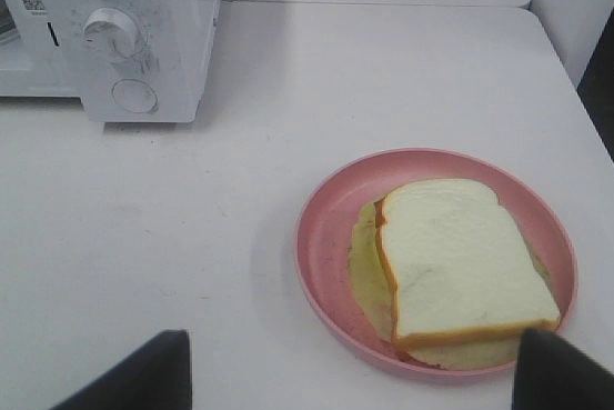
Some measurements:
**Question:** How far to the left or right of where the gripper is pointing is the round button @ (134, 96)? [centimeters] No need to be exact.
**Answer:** I'd say 18 cm left.

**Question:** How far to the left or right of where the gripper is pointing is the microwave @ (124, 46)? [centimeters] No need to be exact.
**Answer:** I'd say 17 cm left.

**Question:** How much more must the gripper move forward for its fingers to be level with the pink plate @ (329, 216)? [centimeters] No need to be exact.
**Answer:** That'd be 32 cm.

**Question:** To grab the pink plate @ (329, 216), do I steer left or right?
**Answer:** Left for the pink plate @ (329, 216).

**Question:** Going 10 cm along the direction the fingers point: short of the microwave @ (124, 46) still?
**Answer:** Yep.

